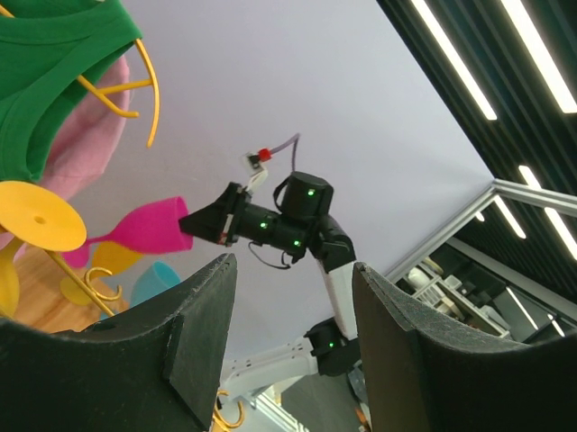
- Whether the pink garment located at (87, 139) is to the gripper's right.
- no
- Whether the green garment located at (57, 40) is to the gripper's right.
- no
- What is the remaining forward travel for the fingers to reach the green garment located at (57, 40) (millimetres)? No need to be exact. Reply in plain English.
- Along the gripper's pointing direction, the green garment located at (57, 40) lies ahead of the fingertips by 266 mm.
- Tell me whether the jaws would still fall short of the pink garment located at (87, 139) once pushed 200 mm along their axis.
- yes
